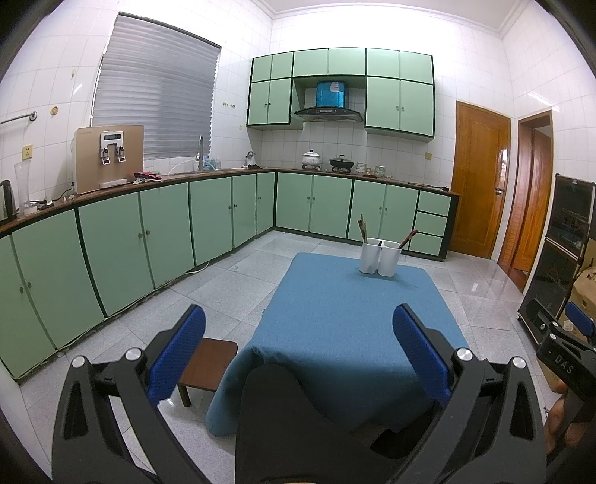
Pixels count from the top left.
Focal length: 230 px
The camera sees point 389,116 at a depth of 2.07 meters.
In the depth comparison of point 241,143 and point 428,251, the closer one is point 428,251.
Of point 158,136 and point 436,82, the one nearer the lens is point 158,136.
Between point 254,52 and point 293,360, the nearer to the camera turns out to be point 293,360.
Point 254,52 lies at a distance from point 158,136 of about 2.03 meters.
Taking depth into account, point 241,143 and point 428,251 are 2.66 meters apart.
